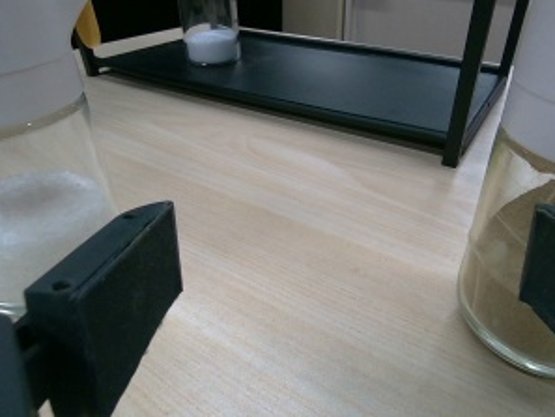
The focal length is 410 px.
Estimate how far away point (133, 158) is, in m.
0.279
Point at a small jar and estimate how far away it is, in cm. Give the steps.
Pixel: (213, 51)
Endpoints: (183, 18), (236, 12)
Span in the image = √((236 - 183)² + (18 - 12)²) = 53 px
Physical span ≈ 5.5 cm
Depth = focal length · physical span / span in the image = 410 · 5.5 / 53 = 42.5 cm
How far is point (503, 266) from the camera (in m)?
0.133
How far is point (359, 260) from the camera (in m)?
0.194
